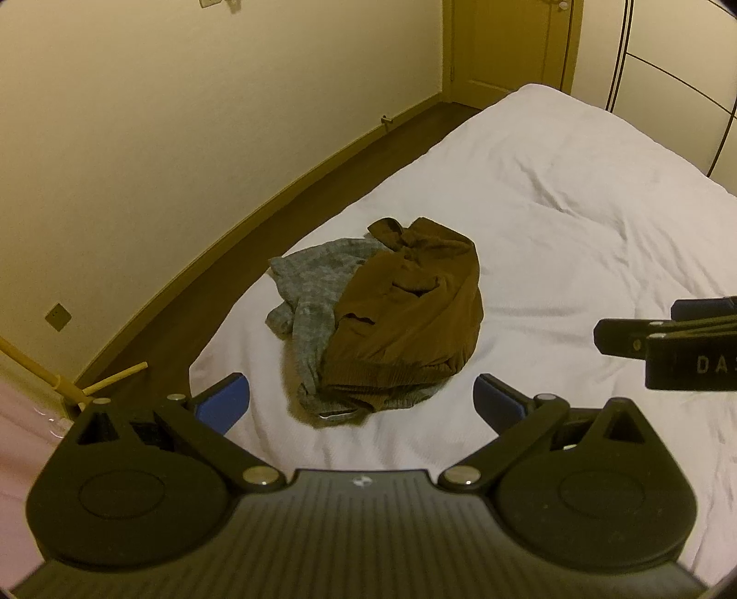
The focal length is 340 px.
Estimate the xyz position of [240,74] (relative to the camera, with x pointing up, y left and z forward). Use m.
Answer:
(0.842, 0.479, 1.042)

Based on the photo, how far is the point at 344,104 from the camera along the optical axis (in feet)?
5.161

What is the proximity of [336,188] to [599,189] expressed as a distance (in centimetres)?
130.6

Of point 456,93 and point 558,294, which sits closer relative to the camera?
point 558,294

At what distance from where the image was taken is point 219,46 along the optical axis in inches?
35.37

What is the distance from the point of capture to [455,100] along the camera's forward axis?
2.271m

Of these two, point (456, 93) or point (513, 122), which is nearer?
point (513, 122)

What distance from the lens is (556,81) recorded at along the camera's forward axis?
1.641 meters

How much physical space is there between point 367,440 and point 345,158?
169.3 centimetres

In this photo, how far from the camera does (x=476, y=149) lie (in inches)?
29.22

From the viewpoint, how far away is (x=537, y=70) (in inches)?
65.79

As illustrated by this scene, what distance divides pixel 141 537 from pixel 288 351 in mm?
424

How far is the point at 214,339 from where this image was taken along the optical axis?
0.500 metres

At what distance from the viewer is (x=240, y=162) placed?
1277mm

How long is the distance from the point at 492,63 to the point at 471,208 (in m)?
2.017

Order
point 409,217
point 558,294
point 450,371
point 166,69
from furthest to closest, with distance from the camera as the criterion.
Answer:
point 166,69 > point 409,217 > point 558,294 > point 450,371

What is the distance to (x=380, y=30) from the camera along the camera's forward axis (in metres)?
1.440

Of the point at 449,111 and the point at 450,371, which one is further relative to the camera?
the point at 449,111

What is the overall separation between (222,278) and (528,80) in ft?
7.361

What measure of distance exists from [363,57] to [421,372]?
1.742m

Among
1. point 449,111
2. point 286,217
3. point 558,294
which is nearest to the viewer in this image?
point 558,294

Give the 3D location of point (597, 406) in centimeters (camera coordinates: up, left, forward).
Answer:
(-16.3, -33.9, 39.3)

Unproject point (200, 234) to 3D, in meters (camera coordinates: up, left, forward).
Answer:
(0.250, 0.692, 1.290)
